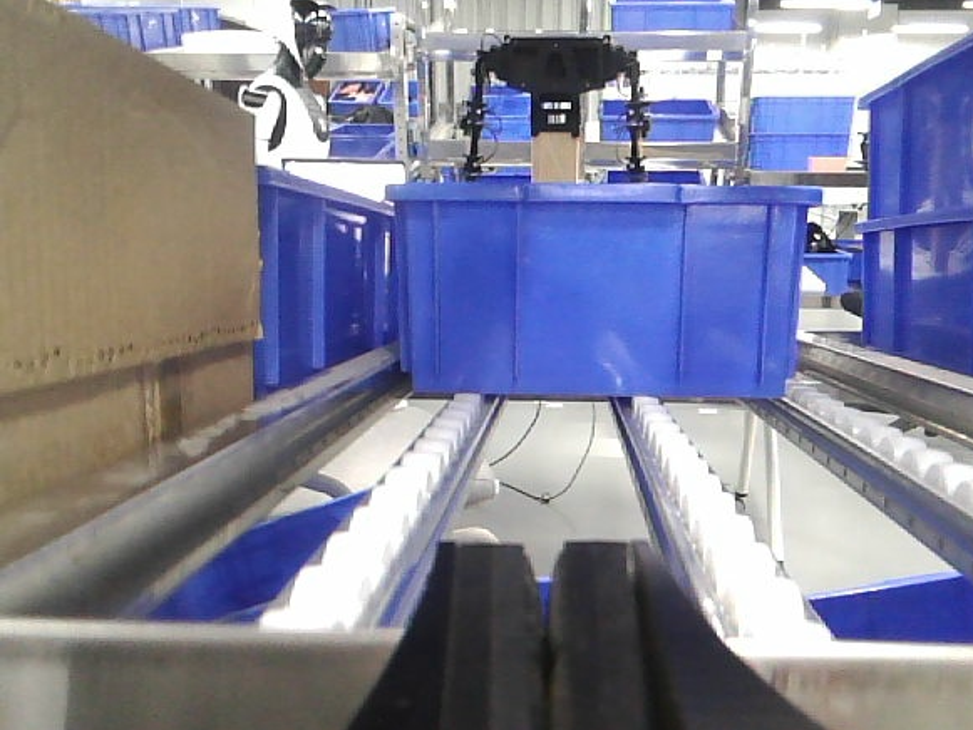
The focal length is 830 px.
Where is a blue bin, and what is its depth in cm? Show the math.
Location: (545, 290)
Edge pixels: (402, 290), (797, 290)
Size in the image = 797 - 402 = 395 px
True size ≈ 33.0 cm
Depth = focal length × true size / size in the image = 830 × 33.0 / 395 = 69.3 cm
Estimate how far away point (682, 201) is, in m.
0.653
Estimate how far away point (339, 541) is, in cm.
34.5
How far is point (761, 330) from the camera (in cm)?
68.5
